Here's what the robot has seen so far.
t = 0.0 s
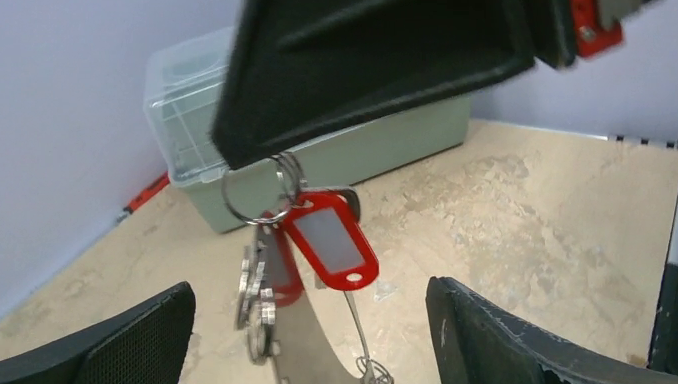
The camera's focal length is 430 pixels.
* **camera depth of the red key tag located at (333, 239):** 13.6 cm
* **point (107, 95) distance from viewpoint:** 67.9 cm
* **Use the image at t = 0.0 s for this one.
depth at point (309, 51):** 10.1 cm
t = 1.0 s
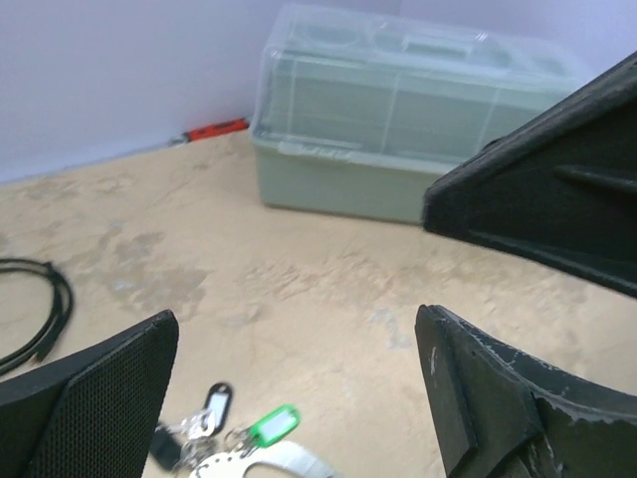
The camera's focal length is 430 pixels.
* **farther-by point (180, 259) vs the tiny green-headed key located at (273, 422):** 13.1 cm
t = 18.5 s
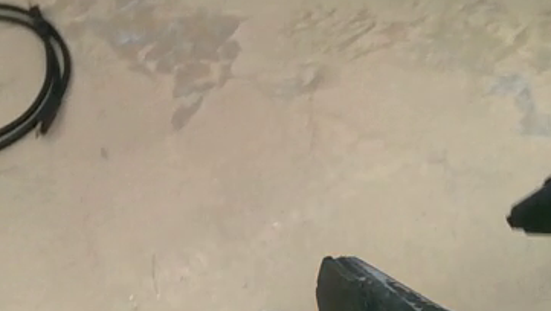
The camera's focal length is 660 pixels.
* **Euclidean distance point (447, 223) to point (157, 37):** 25.4 cm
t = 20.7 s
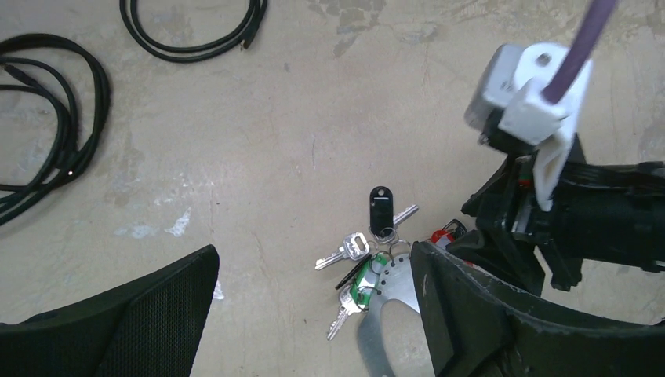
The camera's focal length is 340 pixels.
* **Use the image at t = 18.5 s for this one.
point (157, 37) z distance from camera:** 51.3 cm
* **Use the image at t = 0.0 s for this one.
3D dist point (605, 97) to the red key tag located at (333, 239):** 62.9 cm
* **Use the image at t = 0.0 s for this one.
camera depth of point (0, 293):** 60.3 cm
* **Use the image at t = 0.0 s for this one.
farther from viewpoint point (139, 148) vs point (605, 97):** point (139, 148)
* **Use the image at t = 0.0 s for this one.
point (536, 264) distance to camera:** 46.1 cm
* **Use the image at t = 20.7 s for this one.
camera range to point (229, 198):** 32.5 cm
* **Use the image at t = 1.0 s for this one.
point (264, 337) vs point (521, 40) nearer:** point (264, 337)
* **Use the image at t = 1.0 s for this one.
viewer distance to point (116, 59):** 59.2 cm
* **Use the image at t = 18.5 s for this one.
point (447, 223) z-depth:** 44.4 cm
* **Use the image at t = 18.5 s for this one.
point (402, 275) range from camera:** 42.3 cm
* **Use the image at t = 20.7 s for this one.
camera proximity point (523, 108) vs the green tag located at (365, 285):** point (523, 108)
